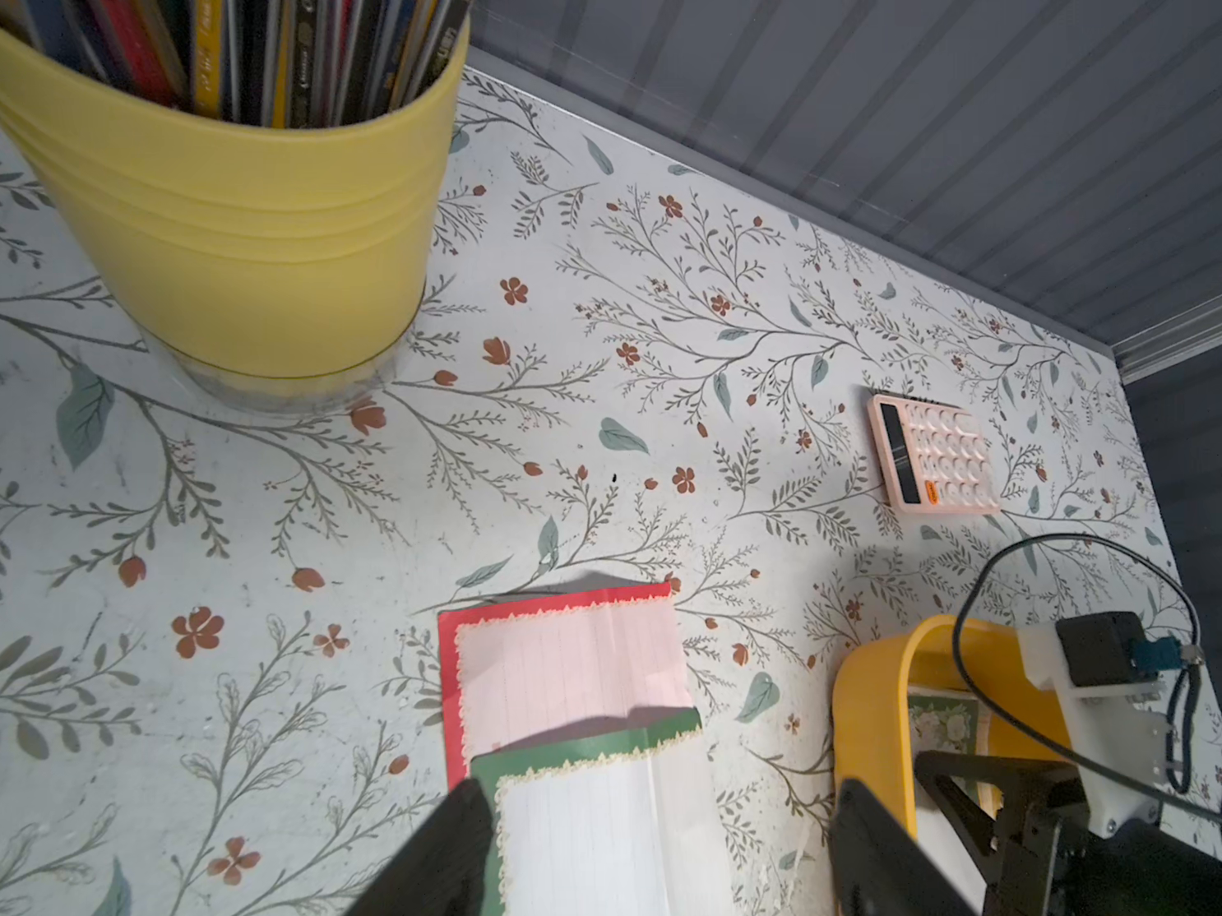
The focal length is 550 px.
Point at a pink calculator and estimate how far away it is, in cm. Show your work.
Location: (929, 437)
Edges: (920, 400), (946, 513)
Span in the image = √((946 - 920)² + (513 - 400)²) = 116 px
Actual span ≈ 8.5 cm
Depth = focal length × actual span / span in the image = 550 × 8.5 / 116 = 40.3 cm
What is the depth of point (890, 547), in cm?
39.5
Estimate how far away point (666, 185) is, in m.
0.395
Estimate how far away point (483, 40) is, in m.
0.368
